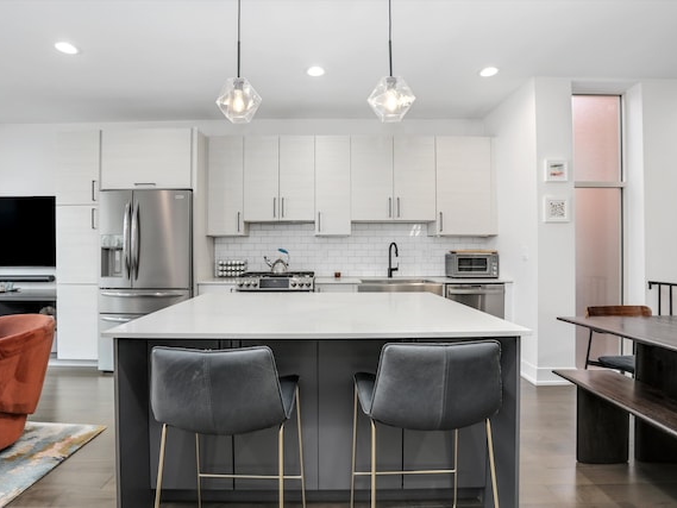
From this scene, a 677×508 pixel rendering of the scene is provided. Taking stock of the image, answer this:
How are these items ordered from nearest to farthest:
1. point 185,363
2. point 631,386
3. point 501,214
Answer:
point 185,363 → point 631,386 → point 501,214

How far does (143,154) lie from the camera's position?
4.11m

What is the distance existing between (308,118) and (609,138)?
10.4 ft

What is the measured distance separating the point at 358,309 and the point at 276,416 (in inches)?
33.2

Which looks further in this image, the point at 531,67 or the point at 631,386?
the point at 531,67

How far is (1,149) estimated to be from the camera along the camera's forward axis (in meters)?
4.72

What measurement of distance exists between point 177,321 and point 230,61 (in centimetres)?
250

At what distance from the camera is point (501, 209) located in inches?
174

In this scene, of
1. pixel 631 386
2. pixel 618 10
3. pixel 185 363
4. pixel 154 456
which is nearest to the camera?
pixel 185 363

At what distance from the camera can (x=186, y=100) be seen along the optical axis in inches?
164

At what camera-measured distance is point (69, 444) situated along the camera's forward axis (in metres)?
2.49

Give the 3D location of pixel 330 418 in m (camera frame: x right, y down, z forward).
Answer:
(-0.04, 0.78, 1.90)

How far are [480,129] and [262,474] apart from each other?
4430 millimetres

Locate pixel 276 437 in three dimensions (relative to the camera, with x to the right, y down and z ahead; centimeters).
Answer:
(-30, 88, 190)

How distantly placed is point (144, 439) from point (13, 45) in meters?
3.21

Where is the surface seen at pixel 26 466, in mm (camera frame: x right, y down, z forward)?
(-1766, 1205, 2216)

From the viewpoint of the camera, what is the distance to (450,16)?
275 centimetres

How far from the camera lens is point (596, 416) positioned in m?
2.37

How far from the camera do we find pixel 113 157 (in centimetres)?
411

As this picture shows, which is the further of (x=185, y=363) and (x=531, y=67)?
(x=531, y=67)

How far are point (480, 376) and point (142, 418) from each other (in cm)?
150

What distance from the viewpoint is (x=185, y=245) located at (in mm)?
4038

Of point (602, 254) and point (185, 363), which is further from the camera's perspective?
point (602, 254)
